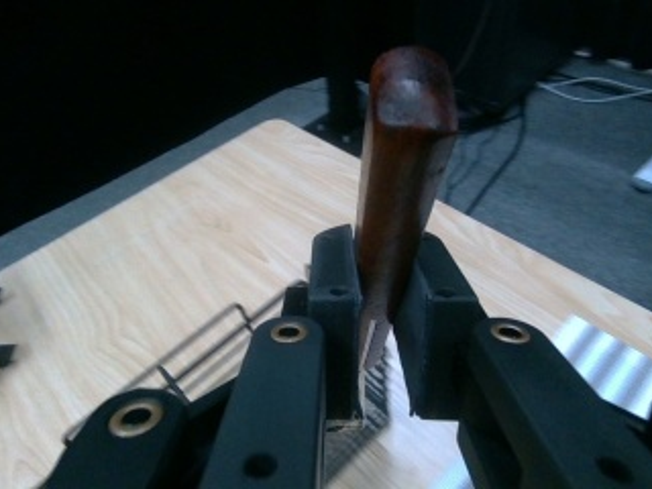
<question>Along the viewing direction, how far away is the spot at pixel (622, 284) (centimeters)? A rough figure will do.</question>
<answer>It's about 112 cm away.</answer>
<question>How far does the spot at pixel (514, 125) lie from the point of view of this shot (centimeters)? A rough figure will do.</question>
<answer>I'd say 163 cm.</answer>
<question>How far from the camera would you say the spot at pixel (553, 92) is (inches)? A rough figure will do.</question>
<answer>Maybe 69 in.</answer>
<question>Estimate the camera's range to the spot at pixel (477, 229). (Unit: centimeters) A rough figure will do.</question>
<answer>49 cm, roughly.</answer>
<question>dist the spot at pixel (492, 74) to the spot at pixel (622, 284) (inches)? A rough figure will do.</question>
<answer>Roughly 32 in.</answer>
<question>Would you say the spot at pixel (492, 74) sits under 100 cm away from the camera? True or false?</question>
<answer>False</answer>
